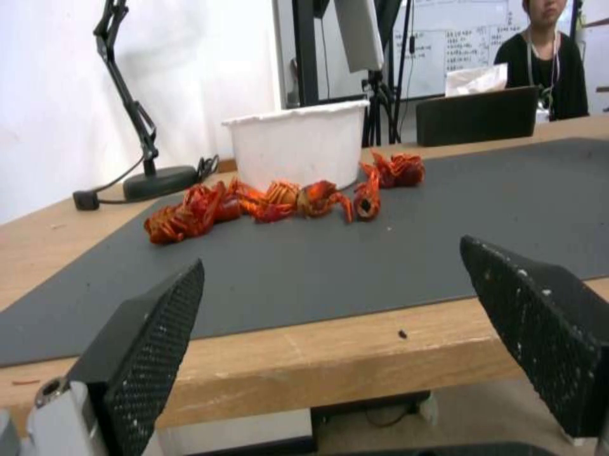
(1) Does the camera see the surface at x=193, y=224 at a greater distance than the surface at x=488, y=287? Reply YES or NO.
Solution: YES.
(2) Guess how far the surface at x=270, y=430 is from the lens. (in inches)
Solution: 40.4 in.
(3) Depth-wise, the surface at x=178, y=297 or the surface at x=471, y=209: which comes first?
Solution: The surface at x=178, y=297.
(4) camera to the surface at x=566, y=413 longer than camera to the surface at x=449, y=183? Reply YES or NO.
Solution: NO.
